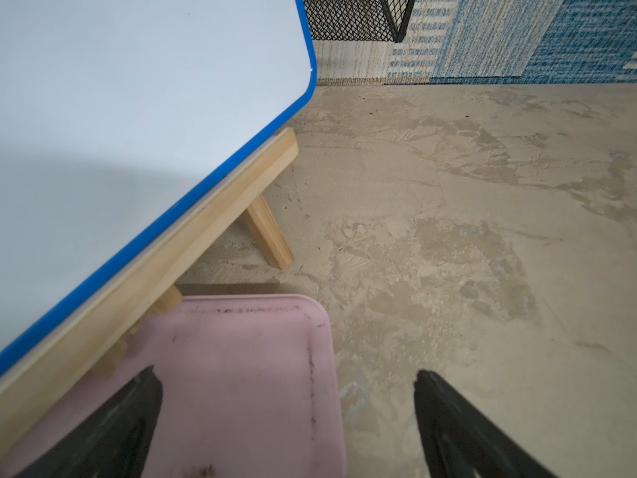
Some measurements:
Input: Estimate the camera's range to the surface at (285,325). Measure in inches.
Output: About 5.7 inches from the camera.
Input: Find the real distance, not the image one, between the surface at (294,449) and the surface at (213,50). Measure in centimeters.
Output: Looks like 16.5 centimeters.
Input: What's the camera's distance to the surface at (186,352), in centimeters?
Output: About 13.4 centimeters.
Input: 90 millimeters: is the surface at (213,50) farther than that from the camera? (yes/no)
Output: Yes
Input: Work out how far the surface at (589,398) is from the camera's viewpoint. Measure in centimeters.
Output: Somewhere near 16.7 centimeters.
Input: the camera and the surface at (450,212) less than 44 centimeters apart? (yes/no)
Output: Yes
